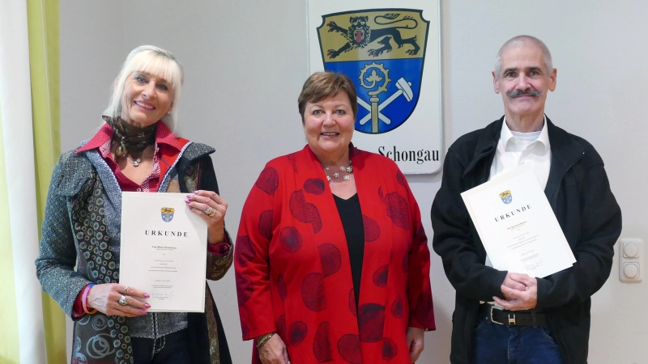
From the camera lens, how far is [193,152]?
1.71 metres

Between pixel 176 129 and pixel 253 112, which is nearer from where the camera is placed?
pixel 176 129

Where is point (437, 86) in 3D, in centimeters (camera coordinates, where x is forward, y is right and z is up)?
(246, 50, 42)

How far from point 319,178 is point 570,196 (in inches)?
32.0

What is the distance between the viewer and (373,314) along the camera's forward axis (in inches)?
72.6

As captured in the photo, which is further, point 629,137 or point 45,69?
point 629,137

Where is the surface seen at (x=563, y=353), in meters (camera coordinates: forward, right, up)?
(1.71, 0.73, -0.53)

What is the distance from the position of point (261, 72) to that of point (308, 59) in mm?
242

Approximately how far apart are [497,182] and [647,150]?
1023 mm

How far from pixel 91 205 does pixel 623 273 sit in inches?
80.9

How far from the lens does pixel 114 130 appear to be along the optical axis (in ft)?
5.48

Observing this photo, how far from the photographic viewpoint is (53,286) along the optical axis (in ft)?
5.08

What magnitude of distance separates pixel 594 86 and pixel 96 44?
2.21 metres

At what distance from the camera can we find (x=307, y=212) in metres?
1.89

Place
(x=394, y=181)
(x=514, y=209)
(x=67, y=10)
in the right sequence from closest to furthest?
(x=514, y=209), (x=394, y=181), (x=67, y=10)

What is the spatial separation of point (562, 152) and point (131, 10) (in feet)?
6.94

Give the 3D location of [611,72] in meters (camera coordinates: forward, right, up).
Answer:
(2.32, 1.19, 0.46)

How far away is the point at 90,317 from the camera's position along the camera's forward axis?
1.56m

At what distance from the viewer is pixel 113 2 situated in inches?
106

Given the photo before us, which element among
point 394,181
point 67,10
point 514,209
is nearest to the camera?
point 514,209

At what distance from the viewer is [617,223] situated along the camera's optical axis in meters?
1.75

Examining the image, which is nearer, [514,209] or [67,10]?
[514,209]

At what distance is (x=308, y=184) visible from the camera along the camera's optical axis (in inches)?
76.3
